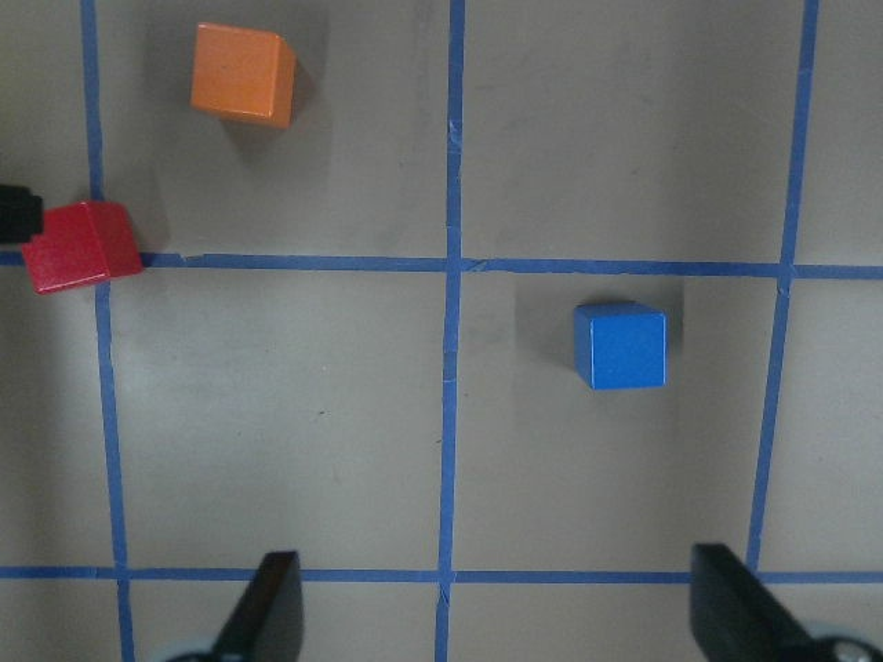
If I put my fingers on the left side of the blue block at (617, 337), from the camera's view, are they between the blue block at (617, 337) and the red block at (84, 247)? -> yes
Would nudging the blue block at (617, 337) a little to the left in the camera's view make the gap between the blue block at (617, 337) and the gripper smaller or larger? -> smaller
